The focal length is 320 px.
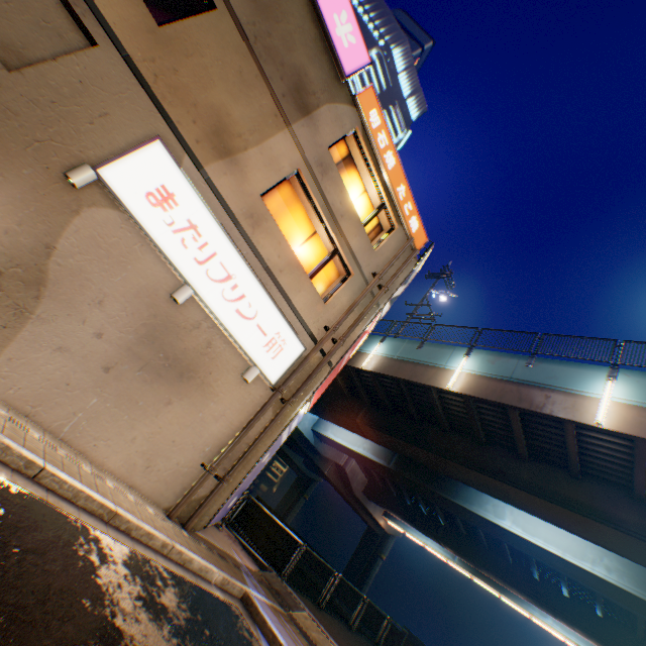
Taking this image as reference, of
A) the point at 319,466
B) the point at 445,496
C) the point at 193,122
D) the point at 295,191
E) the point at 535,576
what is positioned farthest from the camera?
the point at 319,466

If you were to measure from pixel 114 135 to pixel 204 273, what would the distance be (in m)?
3.08

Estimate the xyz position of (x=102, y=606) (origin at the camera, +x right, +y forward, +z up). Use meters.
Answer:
(-2.42, 3.55, -3.11)

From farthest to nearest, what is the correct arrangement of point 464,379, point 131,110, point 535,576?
point 535,576, point 464,379, point 131,110

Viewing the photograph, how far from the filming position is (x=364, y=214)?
11.9 meters

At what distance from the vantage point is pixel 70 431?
625 cm

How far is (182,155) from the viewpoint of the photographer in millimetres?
7180

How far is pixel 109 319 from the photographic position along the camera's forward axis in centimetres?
653

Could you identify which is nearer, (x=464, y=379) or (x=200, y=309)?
(x=200, y=309)

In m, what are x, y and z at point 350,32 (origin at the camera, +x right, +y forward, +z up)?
(0.84, 9.77, 8.78)

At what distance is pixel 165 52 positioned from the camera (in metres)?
6.81

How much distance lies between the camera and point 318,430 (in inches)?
1107

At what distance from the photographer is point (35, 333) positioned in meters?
5.82

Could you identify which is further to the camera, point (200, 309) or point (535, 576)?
point (535, 576)

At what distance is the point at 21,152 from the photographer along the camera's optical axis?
5.52 m

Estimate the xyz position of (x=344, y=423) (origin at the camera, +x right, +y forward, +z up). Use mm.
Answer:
(1448, 21547, -6700)

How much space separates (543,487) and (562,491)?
1.98ft

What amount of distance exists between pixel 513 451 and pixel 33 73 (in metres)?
18.6

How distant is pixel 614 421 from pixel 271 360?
35.4ft

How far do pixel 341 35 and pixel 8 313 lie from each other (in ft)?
36.1

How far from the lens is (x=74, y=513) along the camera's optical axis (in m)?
4.74

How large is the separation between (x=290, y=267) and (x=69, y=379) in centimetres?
565
